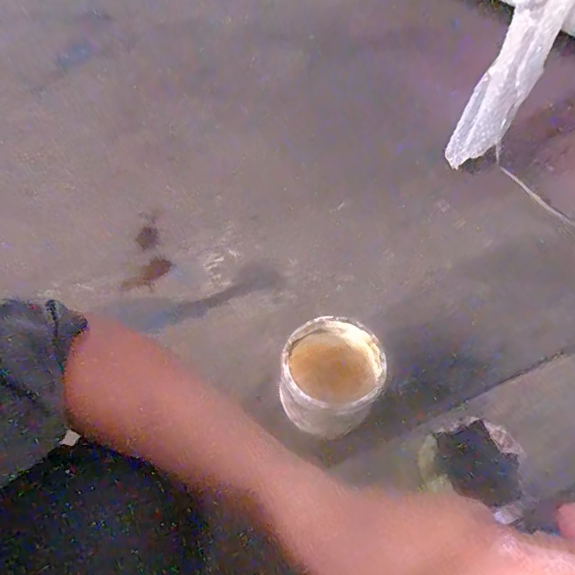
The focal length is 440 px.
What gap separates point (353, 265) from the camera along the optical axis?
3.195 ft

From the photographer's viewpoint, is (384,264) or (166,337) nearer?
(166,337)

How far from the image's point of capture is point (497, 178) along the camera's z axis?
111.2 centimetres

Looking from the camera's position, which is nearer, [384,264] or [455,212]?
[384,264]

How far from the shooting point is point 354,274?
96.5 cm

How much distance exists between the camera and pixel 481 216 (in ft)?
3.554

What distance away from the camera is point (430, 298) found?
36.63 inches

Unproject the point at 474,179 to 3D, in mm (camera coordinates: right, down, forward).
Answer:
(459, -263, 1137)

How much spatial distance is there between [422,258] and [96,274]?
0.714 m

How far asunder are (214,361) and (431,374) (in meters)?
0.420

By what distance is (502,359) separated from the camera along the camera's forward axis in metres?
0.870

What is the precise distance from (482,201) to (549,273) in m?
0.232

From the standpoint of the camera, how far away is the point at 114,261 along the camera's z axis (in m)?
0.941

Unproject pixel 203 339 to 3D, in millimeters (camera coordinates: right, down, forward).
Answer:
(-158, 99, 803)

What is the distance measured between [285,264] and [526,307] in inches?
20.45

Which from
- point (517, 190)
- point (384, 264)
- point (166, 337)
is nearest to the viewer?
point (166, 337)

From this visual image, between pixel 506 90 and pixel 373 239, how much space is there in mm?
421

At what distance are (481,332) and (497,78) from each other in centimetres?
56.1

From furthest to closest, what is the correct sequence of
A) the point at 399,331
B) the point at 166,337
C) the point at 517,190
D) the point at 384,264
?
the point at 517,190 → the point at 384,264 → the point at 399,331 → the point at 166,337

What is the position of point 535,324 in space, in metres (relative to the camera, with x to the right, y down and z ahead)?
(0.514, 0.080, 0.939)

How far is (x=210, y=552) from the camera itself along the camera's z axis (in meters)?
0.256

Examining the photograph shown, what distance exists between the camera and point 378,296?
93.7 centimetres

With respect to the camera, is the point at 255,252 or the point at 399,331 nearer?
the point at 399,331
